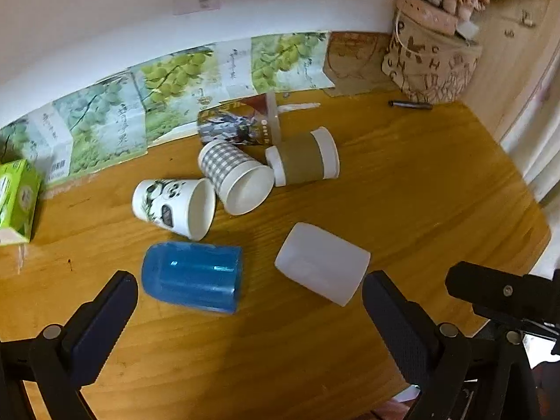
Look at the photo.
Which way would a fan aimed from the blue cup near 198,275 at the white cup near 313,258 push the air, right or left as seen by the camera? Return JSON.
Answer: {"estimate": "right"}
In a mirror-image copy of the picture, is the white cup near 313,258 farther left than the blue cup near 198,275? Return JSON.
Answer: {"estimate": "yes"}
